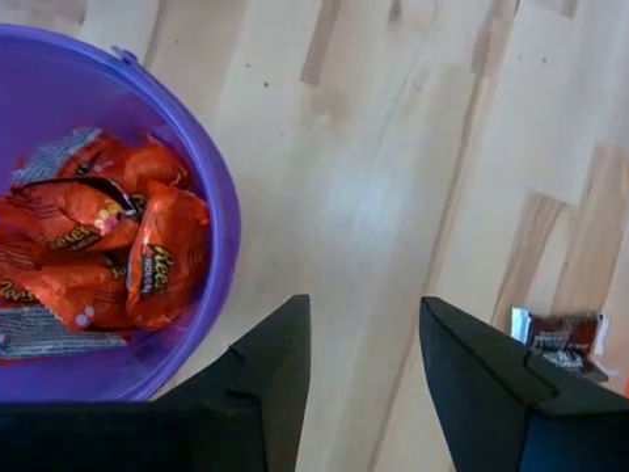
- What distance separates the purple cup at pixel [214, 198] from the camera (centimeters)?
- 15.6 centimeters
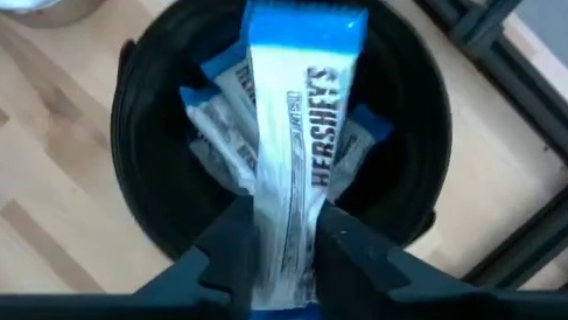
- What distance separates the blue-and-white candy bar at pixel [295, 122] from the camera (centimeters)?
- 9.6 centimeters
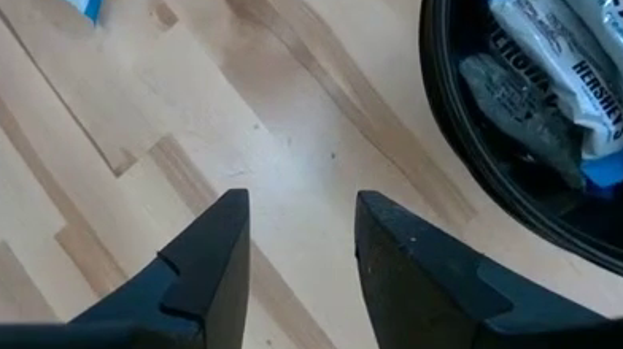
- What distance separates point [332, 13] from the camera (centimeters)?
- 26.1 centimeters
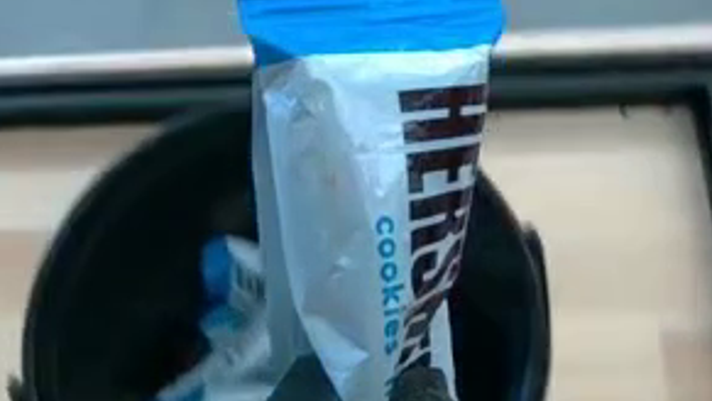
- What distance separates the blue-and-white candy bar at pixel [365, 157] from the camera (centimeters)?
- 9.6 centimeters
